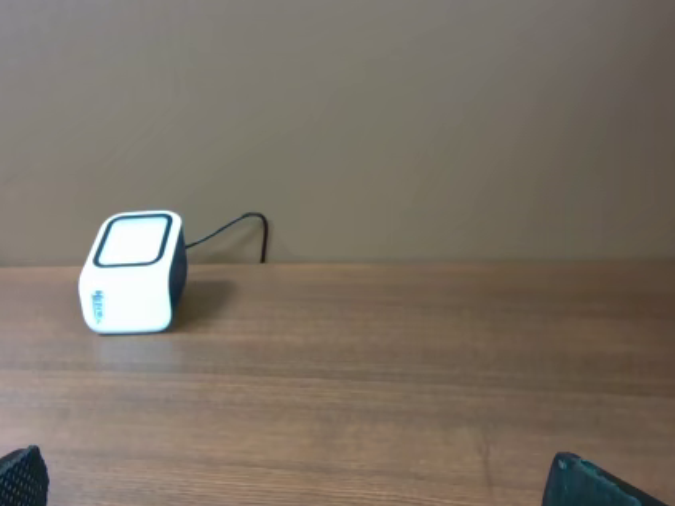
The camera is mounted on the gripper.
[request] How far should the end effector advance along its axis to be level with the white barcode scanner at (134, 268)? Round it.
[reply] 0.38m
[request] Which way must you shift to be aligned with the white barcode scanner at (134, 268): left or right?
[reply] Left
